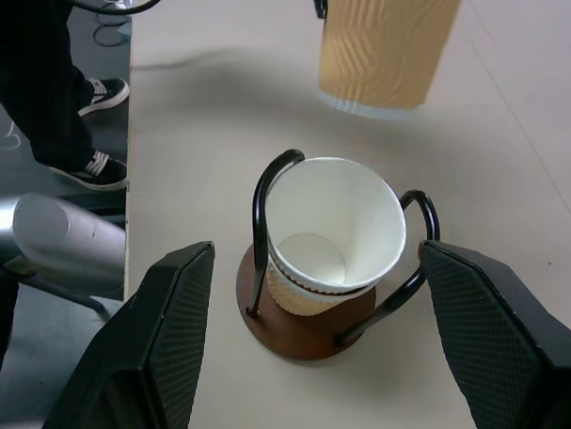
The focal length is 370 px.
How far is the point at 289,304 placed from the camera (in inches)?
9.44

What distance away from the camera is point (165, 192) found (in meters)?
0.310

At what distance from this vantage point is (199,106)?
0.353 metres

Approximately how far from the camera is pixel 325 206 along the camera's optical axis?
241mm

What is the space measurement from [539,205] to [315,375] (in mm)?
261

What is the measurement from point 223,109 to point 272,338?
21.6cm

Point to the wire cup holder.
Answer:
[311, 325]

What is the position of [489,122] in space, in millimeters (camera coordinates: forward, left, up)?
(386, -213, 96)

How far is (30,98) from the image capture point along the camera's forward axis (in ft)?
2.752

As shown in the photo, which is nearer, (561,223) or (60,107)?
(561,223)

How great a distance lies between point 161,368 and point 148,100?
338 millimetres

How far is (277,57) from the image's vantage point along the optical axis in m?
0.390

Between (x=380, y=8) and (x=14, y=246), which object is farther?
(x=14, y=246)

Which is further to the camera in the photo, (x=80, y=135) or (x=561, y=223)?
(x=80, y=135)

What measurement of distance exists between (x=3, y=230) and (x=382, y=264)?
14.68 inches

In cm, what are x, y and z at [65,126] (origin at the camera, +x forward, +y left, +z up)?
(94.9, 57.5, 23.0)

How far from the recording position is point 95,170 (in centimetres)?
107.9

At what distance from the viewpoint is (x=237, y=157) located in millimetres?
332
